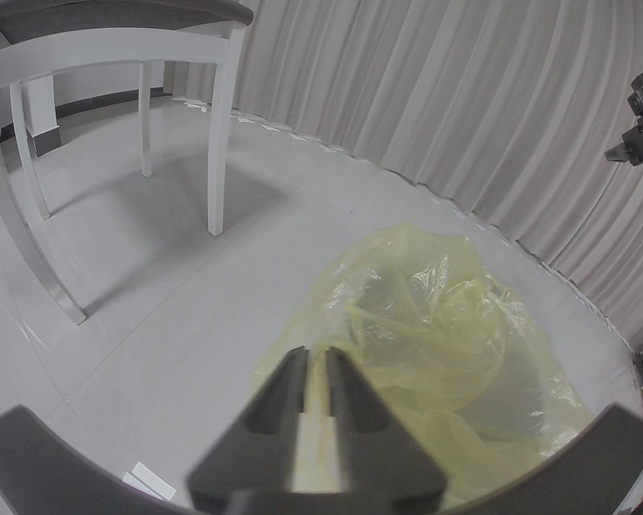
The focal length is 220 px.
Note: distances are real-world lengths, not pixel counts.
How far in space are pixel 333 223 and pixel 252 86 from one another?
1242 mm

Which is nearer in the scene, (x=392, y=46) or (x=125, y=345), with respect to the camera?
(x=125, y=345)

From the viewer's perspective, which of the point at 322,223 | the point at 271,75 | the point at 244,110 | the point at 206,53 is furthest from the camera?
the point at 244,110

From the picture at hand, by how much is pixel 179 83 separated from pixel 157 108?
425 millimetres

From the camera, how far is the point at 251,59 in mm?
1013

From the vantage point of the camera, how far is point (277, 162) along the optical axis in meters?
0.844

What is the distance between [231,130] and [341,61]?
75.6 centimetres

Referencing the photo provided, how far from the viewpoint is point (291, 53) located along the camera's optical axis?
945mm

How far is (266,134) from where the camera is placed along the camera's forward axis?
1.104m

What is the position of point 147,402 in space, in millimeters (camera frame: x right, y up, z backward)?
(-234, -207, -211)

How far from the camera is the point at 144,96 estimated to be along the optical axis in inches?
14.37

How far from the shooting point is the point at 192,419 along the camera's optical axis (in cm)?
22.4

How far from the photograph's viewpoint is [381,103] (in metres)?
0.999

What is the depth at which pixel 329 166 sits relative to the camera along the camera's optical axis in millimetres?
989

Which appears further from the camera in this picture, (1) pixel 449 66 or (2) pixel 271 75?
(2) pixel 271 75

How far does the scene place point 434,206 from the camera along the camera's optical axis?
1065 millimetres

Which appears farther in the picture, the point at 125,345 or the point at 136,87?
the point at 136,87

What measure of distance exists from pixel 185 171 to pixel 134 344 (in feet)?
1.902

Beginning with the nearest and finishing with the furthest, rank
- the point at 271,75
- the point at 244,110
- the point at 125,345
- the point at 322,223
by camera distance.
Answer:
the point at 125,345, the point at 322,223, the point at 271,75, the point at 244,110

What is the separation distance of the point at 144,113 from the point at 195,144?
1.277 ft

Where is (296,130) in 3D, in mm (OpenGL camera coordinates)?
(-154, 806, -1220)

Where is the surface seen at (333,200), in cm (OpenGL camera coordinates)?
(4.3, 20.0, -74.6)

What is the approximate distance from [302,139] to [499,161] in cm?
114.7
